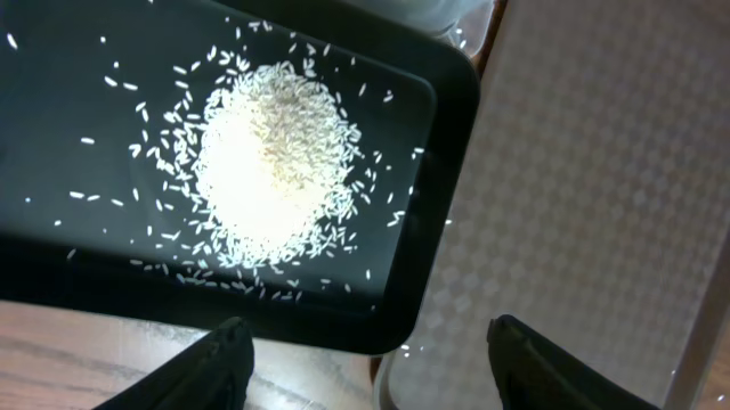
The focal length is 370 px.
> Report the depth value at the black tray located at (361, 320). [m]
About 0.253 m.
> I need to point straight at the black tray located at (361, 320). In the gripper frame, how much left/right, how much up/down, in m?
It's 0.004 m to the left and 0.109 m down.
